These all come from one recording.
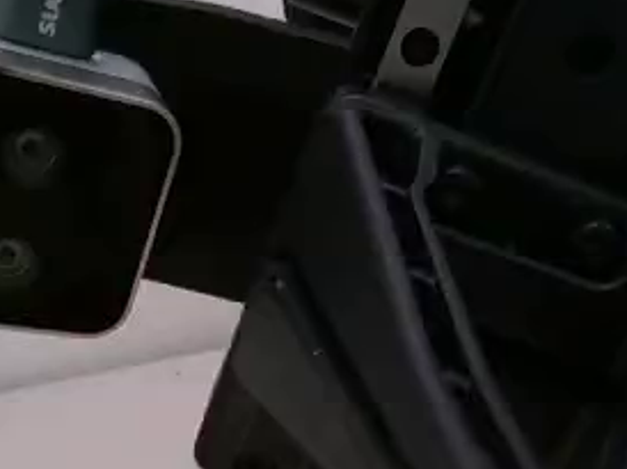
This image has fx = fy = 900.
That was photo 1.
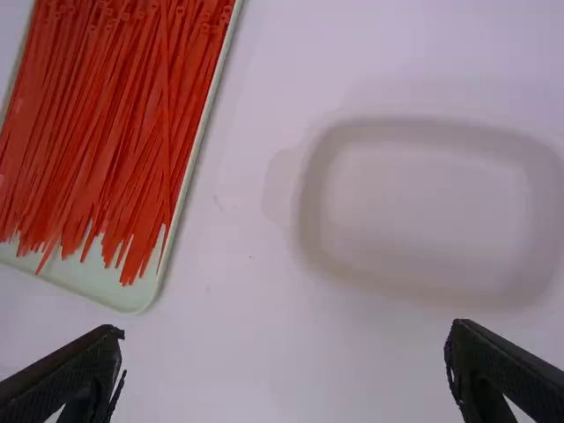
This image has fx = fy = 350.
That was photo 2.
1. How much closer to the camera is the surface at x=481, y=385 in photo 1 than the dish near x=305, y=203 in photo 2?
19.2 centimeters
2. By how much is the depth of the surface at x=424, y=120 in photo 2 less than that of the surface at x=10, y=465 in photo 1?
51.4 centimeters
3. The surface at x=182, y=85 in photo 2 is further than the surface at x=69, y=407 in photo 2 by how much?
25.9 centimeters
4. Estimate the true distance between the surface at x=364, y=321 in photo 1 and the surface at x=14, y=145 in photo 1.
6.3 centimeters
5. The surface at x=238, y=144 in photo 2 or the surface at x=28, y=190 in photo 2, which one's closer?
The surface at x=238, y=144 in photo 2
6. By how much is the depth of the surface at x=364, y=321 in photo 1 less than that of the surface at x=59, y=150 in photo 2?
26.6 centimeters
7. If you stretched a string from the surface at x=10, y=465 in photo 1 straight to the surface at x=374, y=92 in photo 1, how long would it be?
75.4 centimeters
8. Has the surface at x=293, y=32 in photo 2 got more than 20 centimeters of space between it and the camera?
Yes
